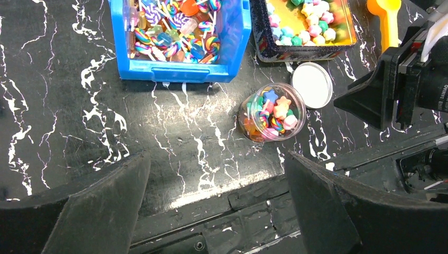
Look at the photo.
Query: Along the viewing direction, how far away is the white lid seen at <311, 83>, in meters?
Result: approx. 0.417 m
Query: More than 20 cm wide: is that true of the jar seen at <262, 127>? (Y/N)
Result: N
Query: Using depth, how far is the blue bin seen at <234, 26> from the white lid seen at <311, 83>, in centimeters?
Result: approx. 20.4 cm
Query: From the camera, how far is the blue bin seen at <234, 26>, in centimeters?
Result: approx. 28.7 cm
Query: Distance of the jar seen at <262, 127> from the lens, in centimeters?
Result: approx. 32.6 cm
